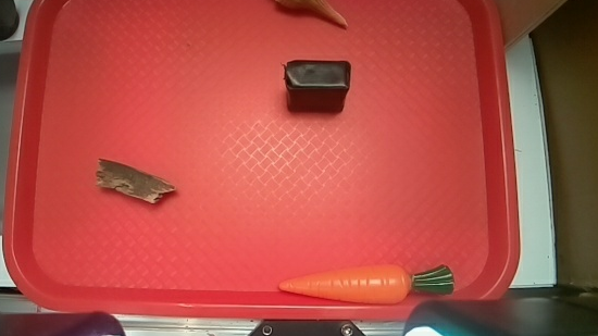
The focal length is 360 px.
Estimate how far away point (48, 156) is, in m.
0.30
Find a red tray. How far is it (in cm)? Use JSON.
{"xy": [250, 300], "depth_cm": 27.3}
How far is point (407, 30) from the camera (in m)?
0.30
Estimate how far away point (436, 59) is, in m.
0.30
